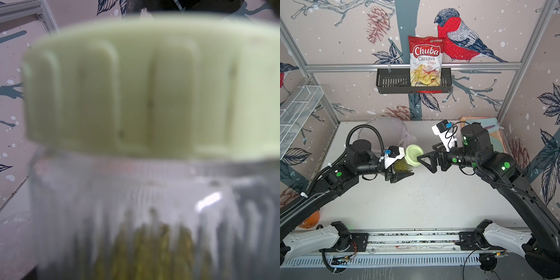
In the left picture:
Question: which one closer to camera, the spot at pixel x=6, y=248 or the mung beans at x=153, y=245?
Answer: It's the mung beans at x=153, y=245.

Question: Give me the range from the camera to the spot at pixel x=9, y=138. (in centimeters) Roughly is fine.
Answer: Roughly 58 cm from the viewpoint.

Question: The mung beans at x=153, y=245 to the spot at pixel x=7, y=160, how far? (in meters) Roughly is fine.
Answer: ~0.65 m

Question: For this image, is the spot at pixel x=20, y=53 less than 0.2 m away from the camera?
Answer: no

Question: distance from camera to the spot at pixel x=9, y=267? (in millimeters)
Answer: Somewhere near 160 mm.

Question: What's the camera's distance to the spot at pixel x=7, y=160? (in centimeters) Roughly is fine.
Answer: Around 58 cm.

